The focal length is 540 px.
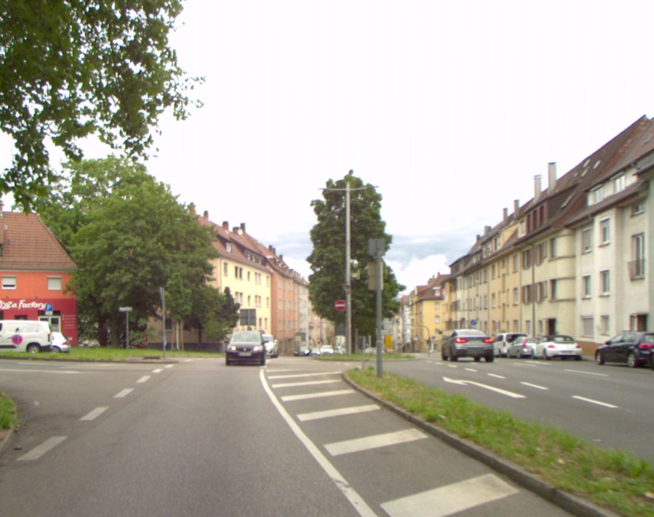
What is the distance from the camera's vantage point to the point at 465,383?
56.9 feet

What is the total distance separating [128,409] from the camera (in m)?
10.3

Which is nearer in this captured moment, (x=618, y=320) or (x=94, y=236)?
(x=618, y=320)

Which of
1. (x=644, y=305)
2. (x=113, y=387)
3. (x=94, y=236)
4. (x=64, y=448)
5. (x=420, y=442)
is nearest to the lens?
(x=64, y=448)

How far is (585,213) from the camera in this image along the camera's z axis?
42360mm

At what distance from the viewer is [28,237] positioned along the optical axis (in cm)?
4197

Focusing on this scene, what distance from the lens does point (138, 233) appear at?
39.7 metres

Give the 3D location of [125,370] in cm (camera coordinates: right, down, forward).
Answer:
(-759, 410, 1883)

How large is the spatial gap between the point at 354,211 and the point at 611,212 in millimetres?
14409

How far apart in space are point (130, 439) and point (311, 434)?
2899 millimetres

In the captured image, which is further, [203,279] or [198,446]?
[203,279]

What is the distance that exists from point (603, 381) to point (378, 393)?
8.71 meters

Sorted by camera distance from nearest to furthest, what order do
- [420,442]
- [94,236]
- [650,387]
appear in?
[420,442] < [650,387] < [94,236]

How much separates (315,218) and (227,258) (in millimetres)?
19750

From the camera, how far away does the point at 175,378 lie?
16001mm

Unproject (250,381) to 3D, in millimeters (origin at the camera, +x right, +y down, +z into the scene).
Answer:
(-2593, 3968, 17113)

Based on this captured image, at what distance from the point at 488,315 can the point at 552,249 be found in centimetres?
2181

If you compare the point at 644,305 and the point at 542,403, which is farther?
the point at 644,305

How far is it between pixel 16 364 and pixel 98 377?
6539mm

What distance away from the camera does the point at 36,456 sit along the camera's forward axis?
6.50 metres

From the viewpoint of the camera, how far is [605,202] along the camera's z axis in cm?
3919

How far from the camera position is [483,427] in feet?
28.7

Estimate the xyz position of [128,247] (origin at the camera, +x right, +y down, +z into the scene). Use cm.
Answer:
(-1489, -93, 3857)
